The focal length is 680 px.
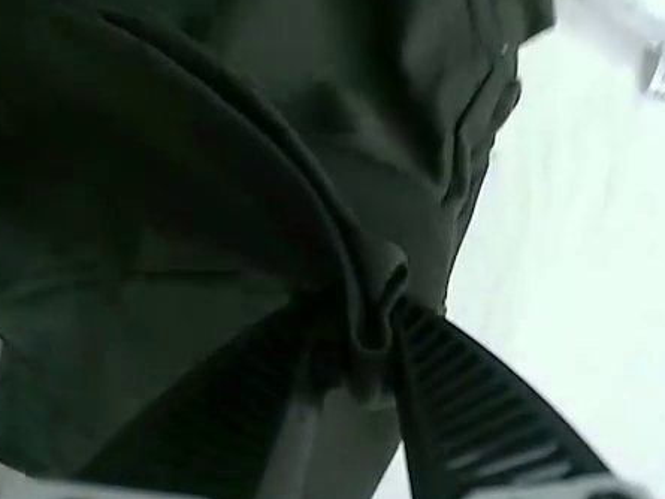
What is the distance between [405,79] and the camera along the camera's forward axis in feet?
0.63

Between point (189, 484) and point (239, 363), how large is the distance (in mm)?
26

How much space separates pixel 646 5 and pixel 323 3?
0.11 m

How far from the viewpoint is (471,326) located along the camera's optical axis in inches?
8.97

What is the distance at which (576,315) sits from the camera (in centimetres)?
23.2

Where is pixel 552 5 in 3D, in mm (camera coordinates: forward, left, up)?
(202, -68, 75)

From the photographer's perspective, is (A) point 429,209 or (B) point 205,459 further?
(A) point 429,209

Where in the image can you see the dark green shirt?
[175, 120]

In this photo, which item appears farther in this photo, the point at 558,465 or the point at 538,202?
the point at 538,202

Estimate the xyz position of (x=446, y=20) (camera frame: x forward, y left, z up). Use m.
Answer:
(0.193, -0.033, 0.067)

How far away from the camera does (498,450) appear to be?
8.9cm

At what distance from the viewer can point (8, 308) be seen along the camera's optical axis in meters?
0.19

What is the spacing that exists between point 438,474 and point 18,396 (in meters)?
0.15

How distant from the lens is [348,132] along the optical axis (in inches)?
7.54

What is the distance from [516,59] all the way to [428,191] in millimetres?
54

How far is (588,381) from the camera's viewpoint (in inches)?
9.26

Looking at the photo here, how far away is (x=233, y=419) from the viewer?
0.10 m
